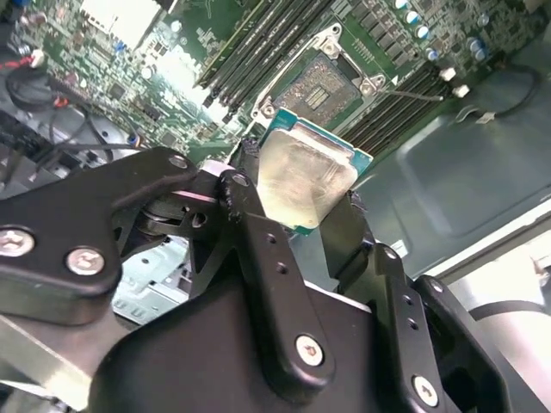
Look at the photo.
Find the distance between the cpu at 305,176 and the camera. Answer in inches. 6 in
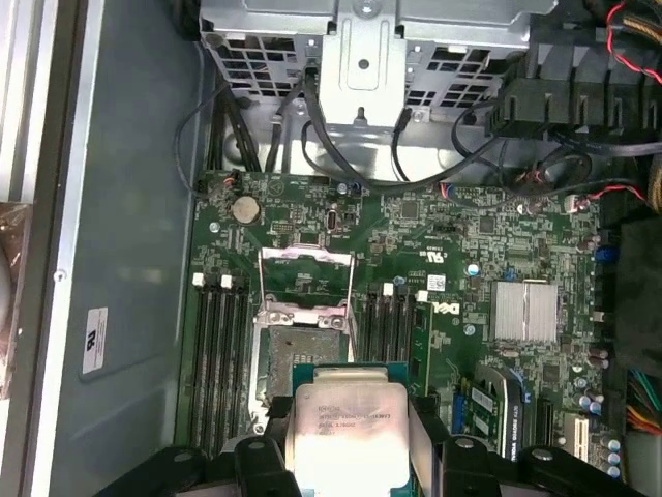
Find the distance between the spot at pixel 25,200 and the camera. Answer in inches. 13 in
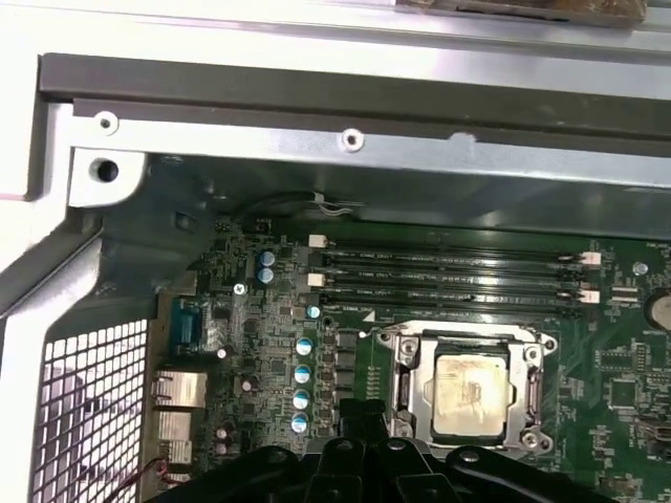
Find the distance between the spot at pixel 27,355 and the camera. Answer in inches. 4 in
